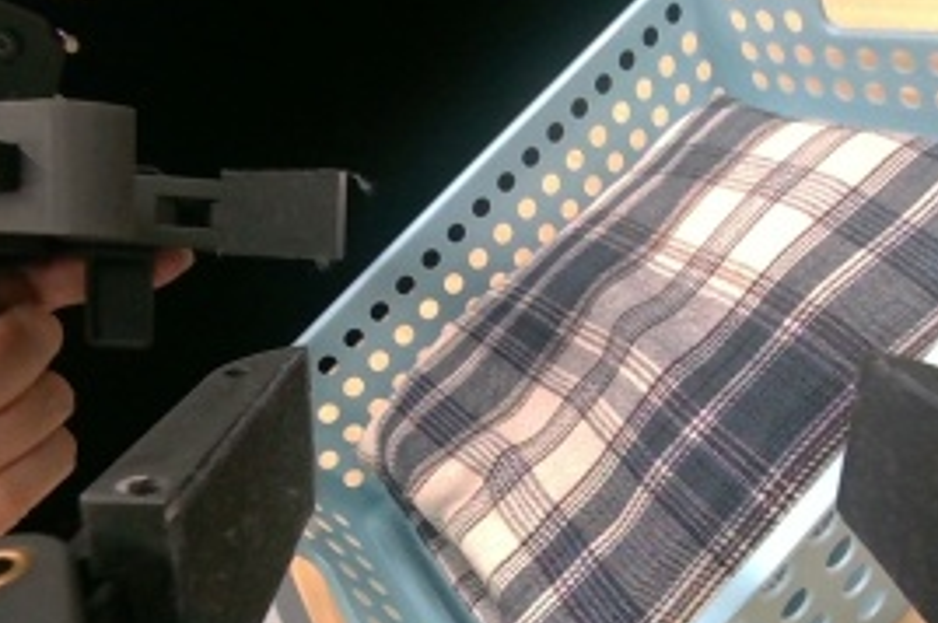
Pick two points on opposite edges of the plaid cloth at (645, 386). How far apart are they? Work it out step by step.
Real size ≈ 19.5 cm
Edges: (463, 592), (870, 135)
Size in the image = √((870 − 463)² + (592 − 135)²) = 612 px
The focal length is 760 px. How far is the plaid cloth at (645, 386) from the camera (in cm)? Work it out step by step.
Distance = focal length × real size / size in the image = 760 × 19.5 / 612 = 24.2 cm
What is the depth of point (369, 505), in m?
0.330
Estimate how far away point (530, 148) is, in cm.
32.0
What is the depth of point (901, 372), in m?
0.088
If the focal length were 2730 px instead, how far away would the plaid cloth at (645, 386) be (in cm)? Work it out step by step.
Distance = focal length × real size / size in the image = 2730 × 19.5 / 612 = 87.0 cm
